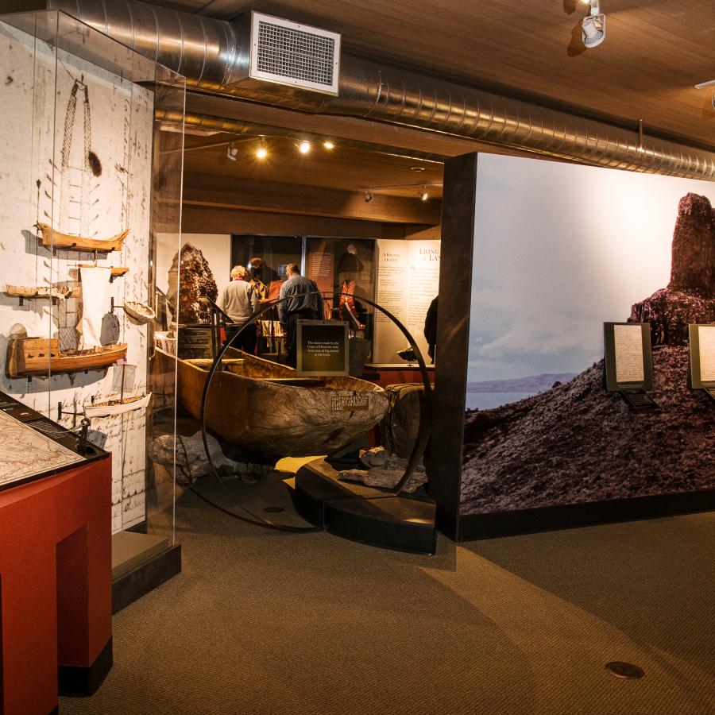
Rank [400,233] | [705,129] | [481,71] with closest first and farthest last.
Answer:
[481,71], [705,129], [400,233]

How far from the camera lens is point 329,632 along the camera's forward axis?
287cm

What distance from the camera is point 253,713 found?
2.29 meters

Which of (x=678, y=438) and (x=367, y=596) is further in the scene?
(x=678, y=438)

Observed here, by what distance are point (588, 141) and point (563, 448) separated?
2852 mm

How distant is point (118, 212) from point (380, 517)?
2.06 m

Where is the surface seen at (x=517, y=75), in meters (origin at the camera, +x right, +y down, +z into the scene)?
(1.18, -2.07, 5.20)

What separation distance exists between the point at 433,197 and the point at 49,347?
856 cm

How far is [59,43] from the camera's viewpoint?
8.85 feet

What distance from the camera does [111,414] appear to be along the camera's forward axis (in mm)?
2984

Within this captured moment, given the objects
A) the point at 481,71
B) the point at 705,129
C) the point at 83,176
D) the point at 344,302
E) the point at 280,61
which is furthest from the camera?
the point at 344,302

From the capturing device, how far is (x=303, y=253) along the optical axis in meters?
10.0

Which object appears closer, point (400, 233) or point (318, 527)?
point (318, 527)

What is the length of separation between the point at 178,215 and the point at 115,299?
542 millimetres

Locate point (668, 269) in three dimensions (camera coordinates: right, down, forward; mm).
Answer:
(2033, -574, 4625)

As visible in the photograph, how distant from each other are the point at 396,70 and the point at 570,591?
3.38m

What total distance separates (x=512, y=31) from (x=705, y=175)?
3481 mm

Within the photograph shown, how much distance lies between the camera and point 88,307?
2.86 meters

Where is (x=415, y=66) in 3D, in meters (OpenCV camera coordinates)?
(0.41, -2.06, 5.02)

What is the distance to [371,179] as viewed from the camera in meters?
9.16

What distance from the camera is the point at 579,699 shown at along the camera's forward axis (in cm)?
245

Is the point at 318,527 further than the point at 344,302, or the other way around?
the point at 344,302

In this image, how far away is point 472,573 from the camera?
3570 mm
